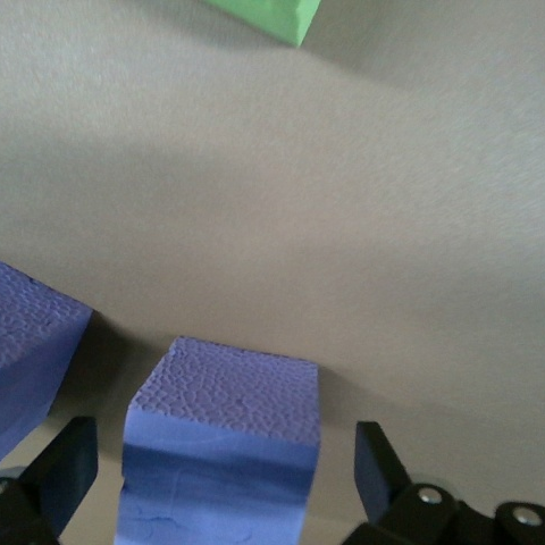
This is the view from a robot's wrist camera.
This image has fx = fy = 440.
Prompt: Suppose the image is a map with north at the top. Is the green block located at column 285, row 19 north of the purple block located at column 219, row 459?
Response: yes

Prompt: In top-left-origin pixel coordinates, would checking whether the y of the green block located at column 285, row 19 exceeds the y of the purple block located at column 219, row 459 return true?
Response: no

